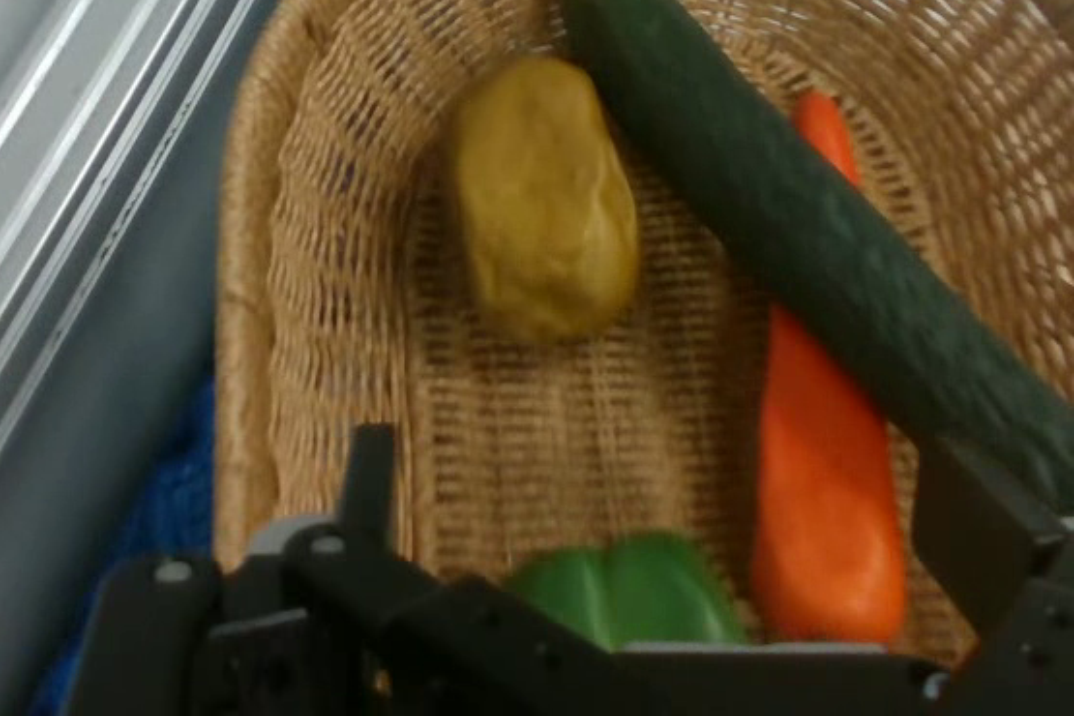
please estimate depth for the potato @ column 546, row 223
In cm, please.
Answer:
33.7 cm
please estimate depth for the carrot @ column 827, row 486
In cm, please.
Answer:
32.0 cm
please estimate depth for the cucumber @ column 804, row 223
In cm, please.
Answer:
33.8 cm
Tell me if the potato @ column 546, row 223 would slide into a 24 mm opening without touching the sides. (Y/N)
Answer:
N
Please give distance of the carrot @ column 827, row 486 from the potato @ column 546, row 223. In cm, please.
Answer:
10.5 cm
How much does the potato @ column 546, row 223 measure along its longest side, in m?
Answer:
0.088 m
